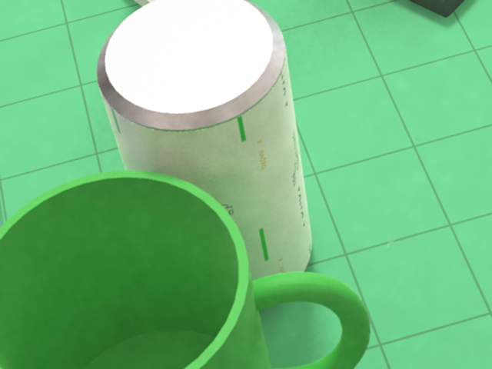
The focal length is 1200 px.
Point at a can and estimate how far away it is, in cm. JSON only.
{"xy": [214, 116], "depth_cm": 39.6}
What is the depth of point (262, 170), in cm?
42.5
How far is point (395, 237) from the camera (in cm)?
50.3
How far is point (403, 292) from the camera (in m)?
0.486
